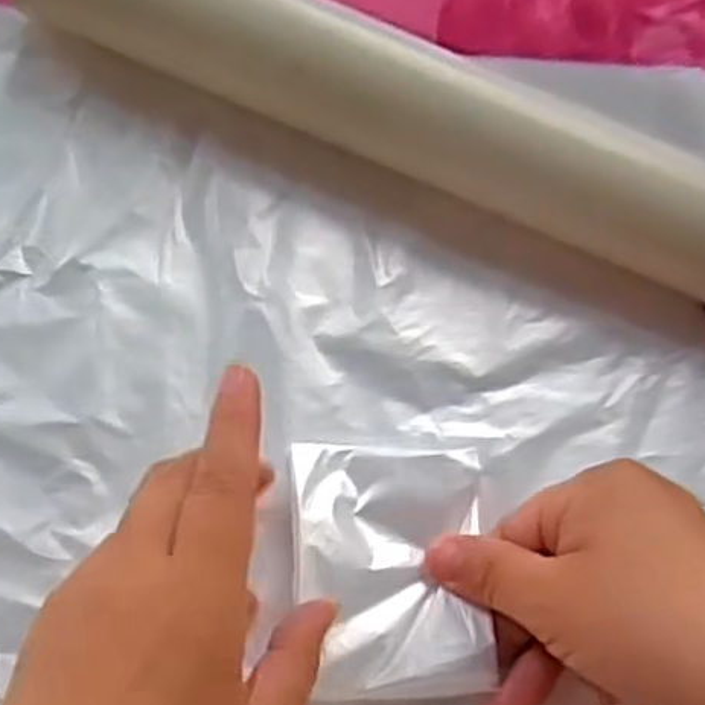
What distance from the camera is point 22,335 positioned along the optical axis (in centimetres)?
32.8

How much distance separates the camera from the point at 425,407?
0.341 metres

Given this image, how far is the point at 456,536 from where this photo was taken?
0.315 meters

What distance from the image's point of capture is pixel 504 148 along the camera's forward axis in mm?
342

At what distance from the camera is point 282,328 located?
13.38 inches

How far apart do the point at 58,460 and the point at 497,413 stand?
145mm

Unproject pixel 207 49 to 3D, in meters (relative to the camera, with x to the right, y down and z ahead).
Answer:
(-0.046, -0.093, 0.342)

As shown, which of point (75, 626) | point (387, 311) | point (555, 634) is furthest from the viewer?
point (387, 311)

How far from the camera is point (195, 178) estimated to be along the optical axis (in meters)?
0.353

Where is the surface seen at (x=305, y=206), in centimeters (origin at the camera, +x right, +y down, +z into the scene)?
(-1.6, -4.7, 35.3)

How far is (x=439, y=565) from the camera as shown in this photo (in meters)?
0.314

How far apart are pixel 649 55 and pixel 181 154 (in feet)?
0.561

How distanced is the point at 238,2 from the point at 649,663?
232mm

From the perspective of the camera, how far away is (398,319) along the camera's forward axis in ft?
1.133

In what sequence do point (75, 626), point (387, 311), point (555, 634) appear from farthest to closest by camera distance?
point (387, 311)
point (555, 634)
point (75, 626)

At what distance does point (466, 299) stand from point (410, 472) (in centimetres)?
6.4

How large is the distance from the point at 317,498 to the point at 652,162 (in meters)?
0.150

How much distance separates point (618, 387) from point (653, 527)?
0.086 meters

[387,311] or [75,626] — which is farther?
[387,311]

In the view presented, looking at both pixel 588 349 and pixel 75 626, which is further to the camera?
pixel 588 349

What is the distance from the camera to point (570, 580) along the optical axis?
0.276 metres

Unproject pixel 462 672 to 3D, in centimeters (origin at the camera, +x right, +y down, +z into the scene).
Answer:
(3.4, 9.9, 30.1)

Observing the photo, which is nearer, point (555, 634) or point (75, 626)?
point (75, 626)
